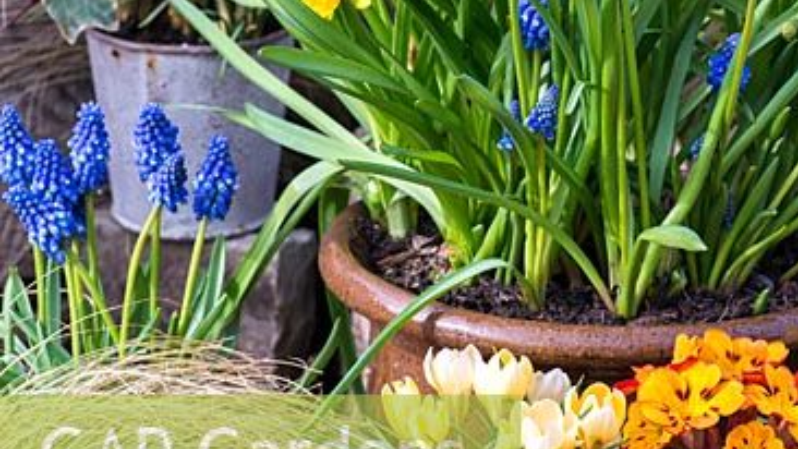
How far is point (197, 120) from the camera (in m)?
2.648
